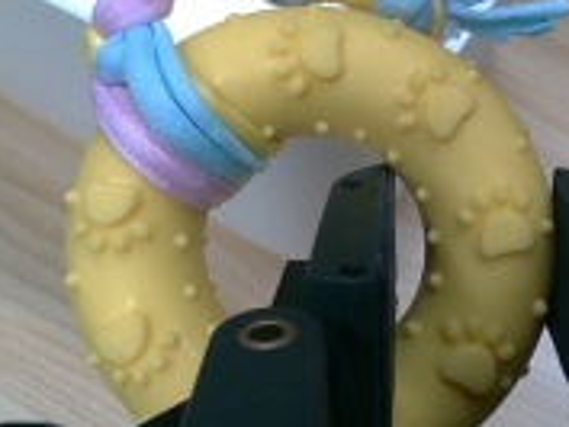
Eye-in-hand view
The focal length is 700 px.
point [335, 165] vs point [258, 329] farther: point [335, 165]
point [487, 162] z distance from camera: 8.9 cm
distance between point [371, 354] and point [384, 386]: 0.4 cm
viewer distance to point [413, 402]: 9.2 cm
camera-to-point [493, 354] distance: 8.9 cm
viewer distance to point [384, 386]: 7.7 cm
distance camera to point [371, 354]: 7.6 cm
